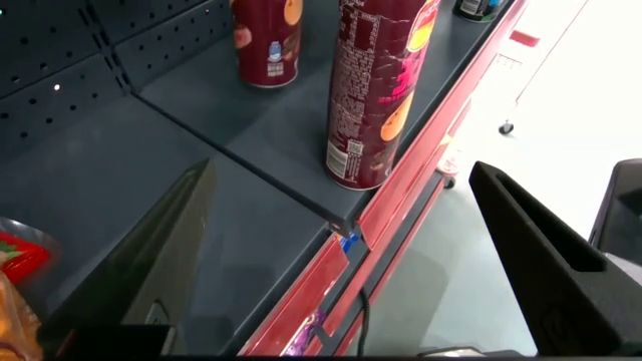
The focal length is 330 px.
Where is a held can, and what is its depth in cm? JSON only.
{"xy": [265, 41], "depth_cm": 30.1}
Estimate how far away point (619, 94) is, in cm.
161.6
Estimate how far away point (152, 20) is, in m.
0.36
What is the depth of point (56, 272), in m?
0.25
